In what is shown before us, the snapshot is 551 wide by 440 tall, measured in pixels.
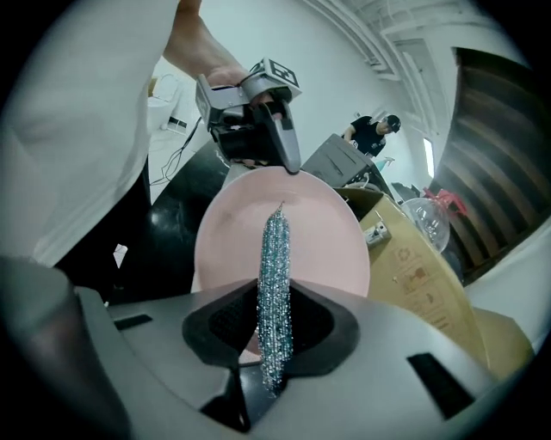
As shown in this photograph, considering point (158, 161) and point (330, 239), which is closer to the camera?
point (330, 239)

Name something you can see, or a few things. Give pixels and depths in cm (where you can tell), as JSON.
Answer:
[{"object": "plate", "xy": [319, 249]}, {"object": "scrubber", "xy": [275, 265], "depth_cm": 9.1}]

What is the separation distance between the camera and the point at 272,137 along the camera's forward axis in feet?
0.55

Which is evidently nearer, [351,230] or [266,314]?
[266,314]

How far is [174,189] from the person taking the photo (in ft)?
0.60

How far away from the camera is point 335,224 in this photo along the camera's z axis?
212 mm

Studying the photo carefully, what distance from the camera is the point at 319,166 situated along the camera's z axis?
2.931 ft

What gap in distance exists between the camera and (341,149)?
75.6 cm

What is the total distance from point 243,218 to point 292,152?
0.375 feet

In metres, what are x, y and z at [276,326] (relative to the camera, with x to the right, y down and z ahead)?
(0.000, 0.080, 0.077)

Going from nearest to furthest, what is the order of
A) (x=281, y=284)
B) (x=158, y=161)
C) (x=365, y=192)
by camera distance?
(x=281, y=284)
(x=365, y=192)
(x=158, y=161)

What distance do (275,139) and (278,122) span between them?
2.3cm

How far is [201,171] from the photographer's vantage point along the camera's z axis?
24.0 centimetres

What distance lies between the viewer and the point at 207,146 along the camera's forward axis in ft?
0.96

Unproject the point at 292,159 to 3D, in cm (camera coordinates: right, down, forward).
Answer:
(2.3, -8.0, 17.5)

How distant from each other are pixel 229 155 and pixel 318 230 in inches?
7.33

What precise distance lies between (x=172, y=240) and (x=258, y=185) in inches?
5.47

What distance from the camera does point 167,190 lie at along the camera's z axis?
0.567ft
